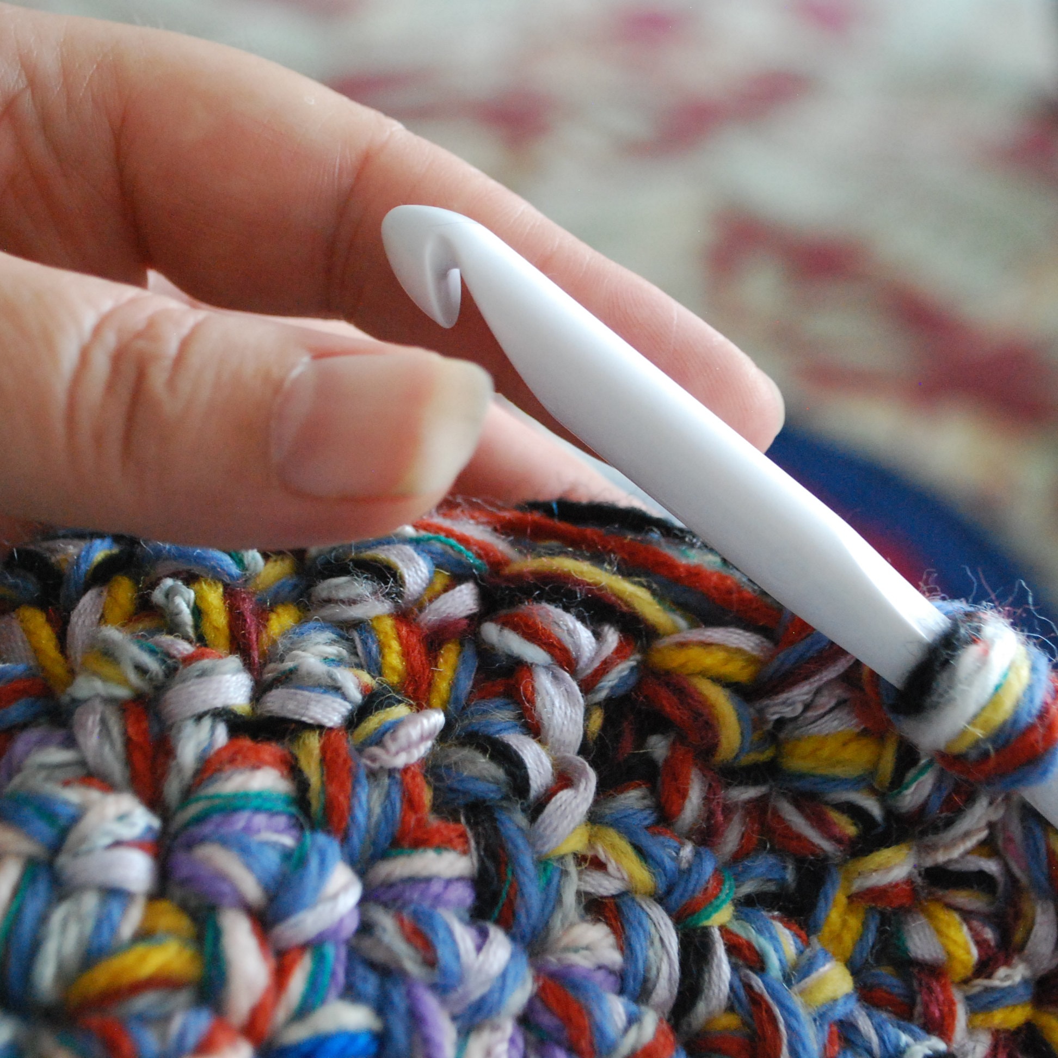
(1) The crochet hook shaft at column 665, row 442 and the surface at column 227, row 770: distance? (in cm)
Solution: Roughly 4.5cm.
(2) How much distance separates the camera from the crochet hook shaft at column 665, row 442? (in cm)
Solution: About 12.6cm from the camera.
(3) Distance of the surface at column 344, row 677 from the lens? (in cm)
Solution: 12.8cm or so.
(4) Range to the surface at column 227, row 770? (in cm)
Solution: Approximately 12.0cm.
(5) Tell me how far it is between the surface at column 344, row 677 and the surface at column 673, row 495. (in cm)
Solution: Just about 3.2cm.
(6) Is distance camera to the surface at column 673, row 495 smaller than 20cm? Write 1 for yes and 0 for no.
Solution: 1
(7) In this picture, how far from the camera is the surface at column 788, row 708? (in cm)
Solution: Somewhere near 13.5cm.
